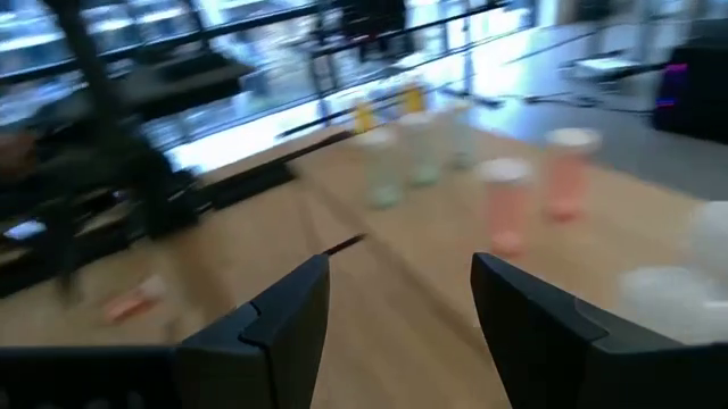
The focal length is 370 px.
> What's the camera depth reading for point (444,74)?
roughly 3.64 m
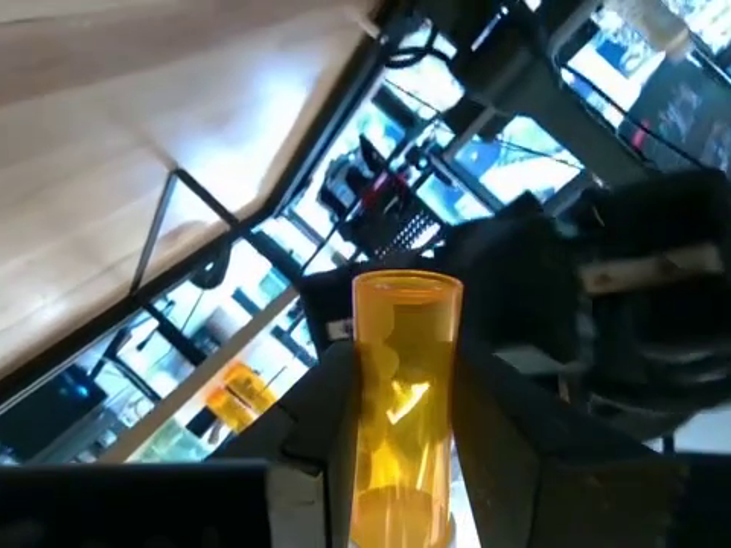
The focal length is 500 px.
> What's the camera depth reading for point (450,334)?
roughly 0.10 m
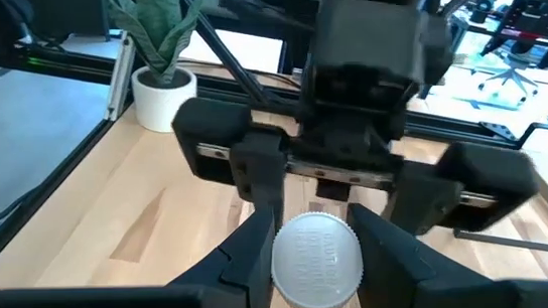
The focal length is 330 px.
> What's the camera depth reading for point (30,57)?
roughly 0.62 m
